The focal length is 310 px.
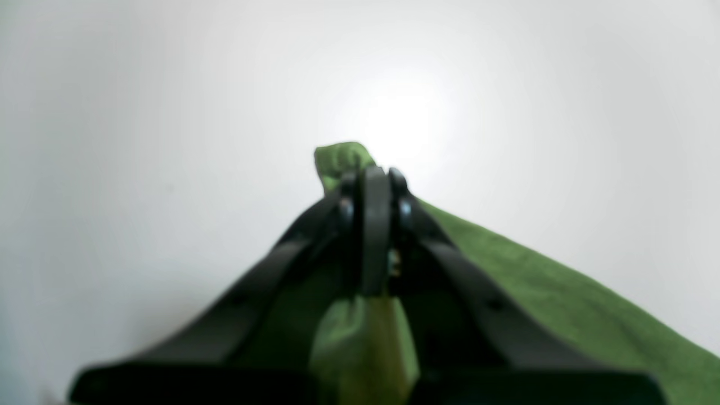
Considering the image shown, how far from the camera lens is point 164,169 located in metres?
0.135

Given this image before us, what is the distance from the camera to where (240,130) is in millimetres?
138

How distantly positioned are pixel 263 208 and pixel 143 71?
87mm

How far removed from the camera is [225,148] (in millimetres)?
137

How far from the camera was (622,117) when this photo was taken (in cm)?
14.4

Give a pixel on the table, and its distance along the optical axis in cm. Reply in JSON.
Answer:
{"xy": [169, 112], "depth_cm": 13.8}

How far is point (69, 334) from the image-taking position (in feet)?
0.414

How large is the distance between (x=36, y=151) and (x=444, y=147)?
185 mm

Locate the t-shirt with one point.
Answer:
[562,297]

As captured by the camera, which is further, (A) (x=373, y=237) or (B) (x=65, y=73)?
(B) (x=65, y=73)

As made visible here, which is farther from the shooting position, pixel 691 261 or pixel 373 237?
pixel 691 261

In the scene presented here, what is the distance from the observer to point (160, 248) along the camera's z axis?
13.1 centimetres

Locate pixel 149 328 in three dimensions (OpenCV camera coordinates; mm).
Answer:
(-92, 52, 128)

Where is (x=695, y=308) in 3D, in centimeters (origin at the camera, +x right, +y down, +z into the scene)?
(15.1, 4.7, 13.7)

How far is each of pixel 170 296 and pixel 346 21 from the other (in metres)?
0.148

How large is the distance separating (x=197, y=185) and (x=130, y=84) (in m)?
0.059

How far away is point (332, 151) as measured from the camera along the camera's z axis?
0.138m

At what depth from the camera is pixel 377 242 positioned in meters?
0.100
